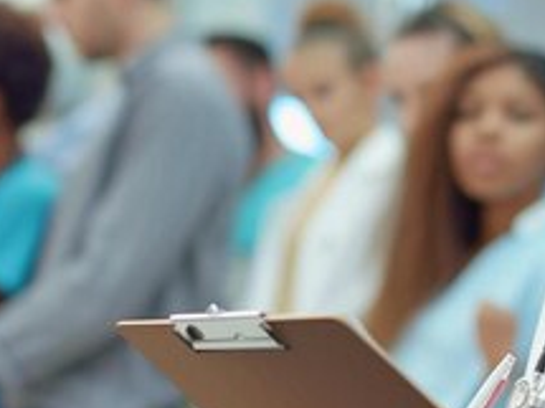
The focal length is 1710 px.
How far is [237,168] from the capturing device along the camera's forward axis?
3167 millimetres

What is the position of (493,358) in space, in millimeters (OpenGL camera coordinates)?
(310, -217, -2422)

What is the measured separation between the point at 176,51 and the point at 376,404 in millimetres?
1956

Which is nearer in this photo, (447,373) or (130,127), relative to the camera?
(447,373)

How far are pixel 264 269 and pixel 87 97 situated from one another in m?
2.21

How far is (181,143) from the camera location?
3.07 m

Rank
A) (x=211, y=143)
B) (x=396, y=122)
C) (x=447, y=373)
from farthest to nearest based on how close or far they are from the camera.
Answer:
(x=396, y=122) → (x=211, y=143) → (x=447, y=373)

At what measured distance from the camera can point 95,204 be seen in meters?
3.14

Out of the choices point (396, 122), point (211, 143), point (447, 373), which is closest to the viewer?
point (447, 373)

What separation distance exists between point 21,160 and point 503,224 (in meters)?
1.08

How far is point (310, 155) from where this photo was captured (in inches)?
173

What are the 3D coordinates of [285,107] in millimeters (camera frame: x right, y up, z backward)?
(34, 256, -4538)

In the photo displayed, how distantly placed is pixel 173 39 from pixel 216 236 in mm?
380

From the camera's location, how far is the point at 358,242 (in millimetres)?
2956

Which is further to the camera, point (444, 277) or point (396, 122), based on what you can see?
point (396, 122)

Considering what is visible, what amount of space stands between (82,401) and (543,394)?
66.7 inches

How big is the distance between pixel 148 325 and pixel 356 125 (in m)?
2.07

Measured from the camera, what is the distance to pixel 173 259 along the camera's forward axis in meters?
3.09

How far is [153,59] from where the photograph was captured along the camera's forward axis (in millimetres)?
3142

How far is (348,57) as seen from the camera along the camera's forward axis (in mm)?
3638

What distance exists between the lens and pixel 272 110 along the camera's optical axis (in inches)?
176

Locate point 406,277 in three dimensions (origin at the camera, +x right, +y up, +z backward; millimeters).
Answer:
(212, -116, -2708)
